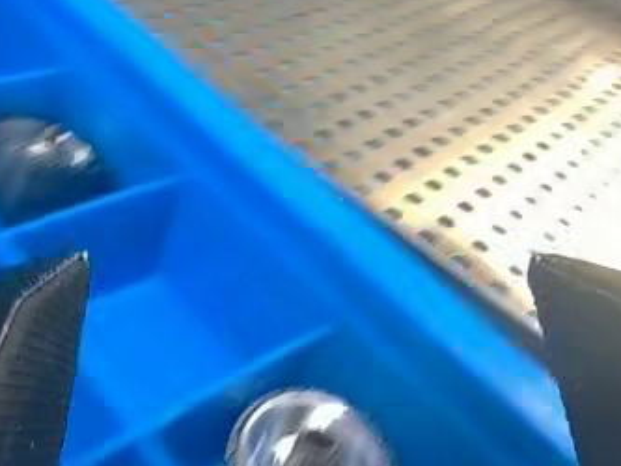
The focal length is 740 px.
Of the pair point [344, 163] and the shiny roller at pixel [312, 459], the one farther out is point [344, 163].
The segment joining point [306, 38] and the shiny roller at pixel [312, 459] has a length of 24.7 cm.
The estimated depth of point [329, 429] from the camera is 15.4 cm.
